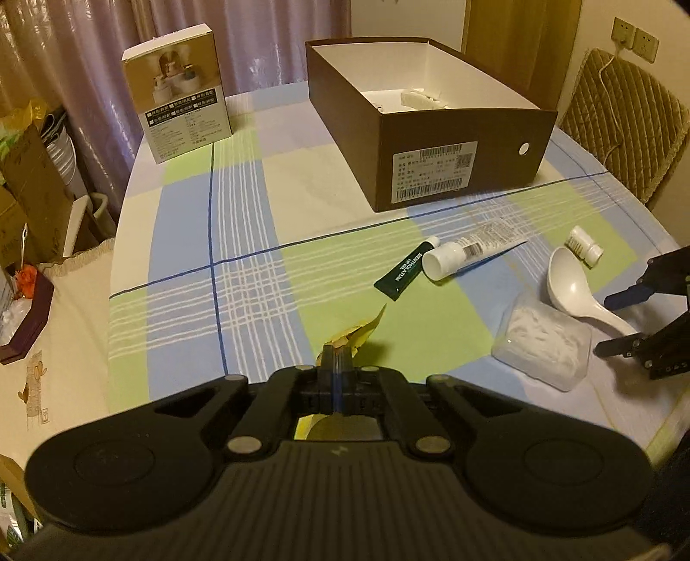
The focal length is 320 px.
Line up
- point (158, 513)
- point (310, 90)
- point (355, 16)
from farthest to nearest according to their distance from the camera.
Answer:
point (355, 16) > point (310, 90) > point (158, 513)

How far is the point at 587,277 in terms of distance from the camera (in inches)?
10.91

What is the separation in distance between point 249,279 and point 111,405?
17.7 cm

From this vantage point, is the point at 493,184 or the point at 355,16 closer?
the point at 493,184

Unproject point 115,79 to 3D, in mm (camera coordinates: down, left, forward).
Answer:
(-810, 929, 909)

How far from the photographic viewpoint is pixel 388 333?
0.835ft

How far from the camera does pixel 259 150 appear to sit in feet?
1.382

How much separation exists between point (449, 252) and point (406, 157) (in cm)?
9.9

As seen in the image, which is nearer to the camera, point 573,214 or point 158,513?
point 158,513

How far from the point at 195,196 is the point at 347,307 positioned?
242 mm

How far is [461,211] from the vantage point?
0.342 m

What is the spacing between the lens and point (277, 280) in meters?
0.289

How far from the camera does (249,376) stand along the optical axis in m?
0.233

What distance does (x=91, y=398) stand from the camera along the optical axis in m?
0.453

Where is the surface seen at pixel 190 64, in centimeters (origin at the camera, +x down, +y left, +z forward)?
(-28.2, 19.9, 33.2)

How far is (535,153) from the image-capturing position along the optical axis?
0.326m

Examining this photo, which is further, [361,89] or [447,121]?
[361,89]

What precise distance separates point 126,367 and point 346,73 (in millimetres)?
555

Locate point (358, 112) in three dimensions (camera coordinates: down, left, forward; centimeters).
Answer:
(-16.3, -2.0, 29.6)

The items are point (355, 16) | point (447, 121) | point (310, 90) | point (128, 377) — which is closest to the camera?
point (128, 377)

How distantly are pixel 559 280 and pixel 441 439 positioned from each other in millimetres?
280

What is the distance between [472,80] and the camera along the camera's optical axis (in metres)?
0.410

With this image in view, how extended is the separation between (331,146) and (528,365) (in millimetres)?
359
